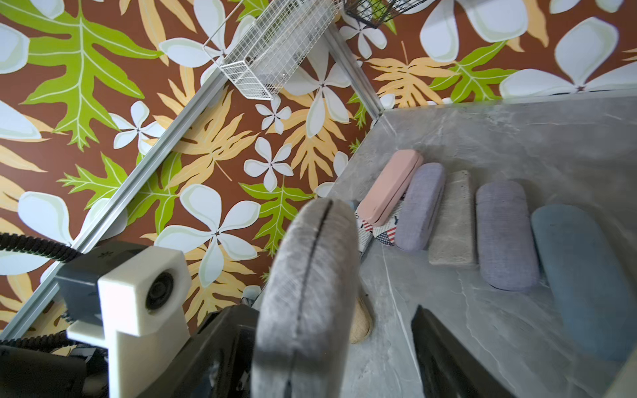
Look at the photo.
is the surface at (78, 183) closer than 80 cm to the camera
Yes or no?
Yes
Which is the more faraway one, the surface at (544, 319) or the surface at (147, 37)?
The surface at (147, 37)
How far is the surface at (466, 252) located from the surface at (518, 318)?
Around 8.9 cm
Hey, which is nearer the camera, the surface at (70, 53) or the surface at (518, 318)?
The surface at (518, 318)
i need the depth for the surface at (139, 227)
Around 51.6 cm
